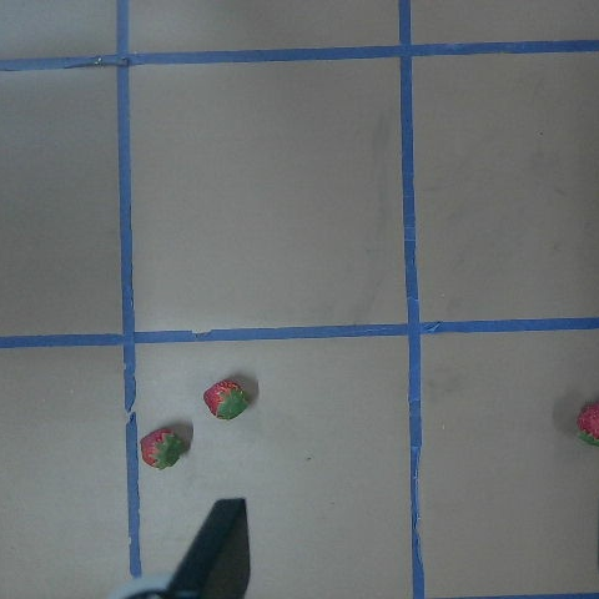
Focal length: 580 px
<question>How wide is the small red green-capped strawberry at (226, 398) from the gripper's point of view?</question>
<answer>Approx. 2.9 cm</answer>
